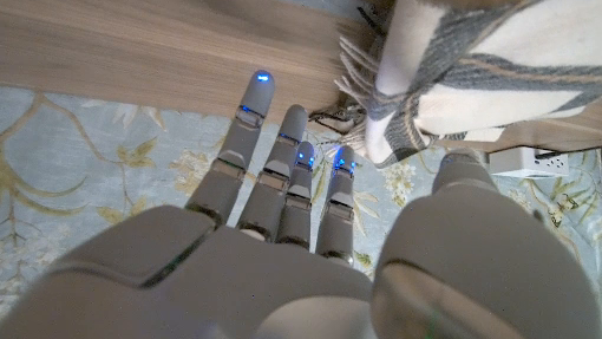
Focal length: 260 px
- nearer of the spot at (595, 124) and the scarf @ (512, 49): scarf @ (512, 49)
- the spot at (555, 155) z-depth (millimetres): 491
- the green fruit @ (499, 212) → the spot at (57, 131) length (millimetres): Not in frame
